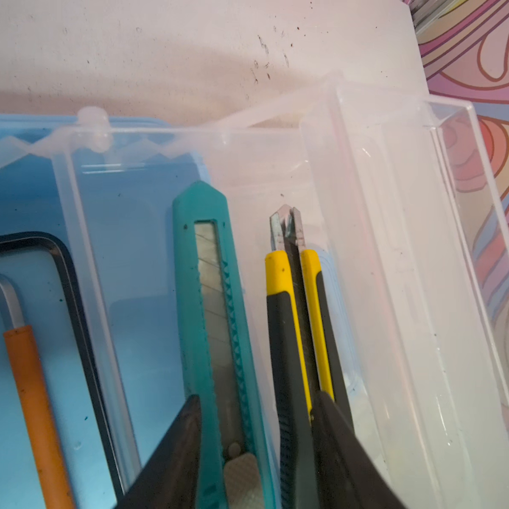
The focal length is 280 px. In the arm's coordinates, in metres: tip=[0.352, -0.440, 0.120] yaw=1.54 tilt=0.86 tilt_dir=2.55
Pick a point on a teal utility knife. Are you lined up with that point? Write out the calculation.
Teal utility knife: at (236, 485)
Spot straight below the gripper: (225, 401)
Offset right in the image ≈ 0.003 m
Offset up in the image ≈ -0.026 m
Image right, in the arm's axes = (cos(yaw), sin(yaw)) = (cos(1.54), sin(1.54)) = (0.031, 1.000)
Image up, in the arm's axes = (-sin(yaw), cos(yaw)) = (-1.000, 0.031)
Move = offset right · image right + offset up · image up = 0.003 · (0.031, 1.000) + (-0.026) · (-1.000, 0.031) = (0.026, 0.002) m
Target = tip + move = (0.352, -0.440) + (0.026, 0.002) = (0.378, -0.438) m
Distance to move = √(0.026² + 0.002²) = 0.026 m
Lined up (within 0.02 m)? 0.026 ≥ 0.02, so no
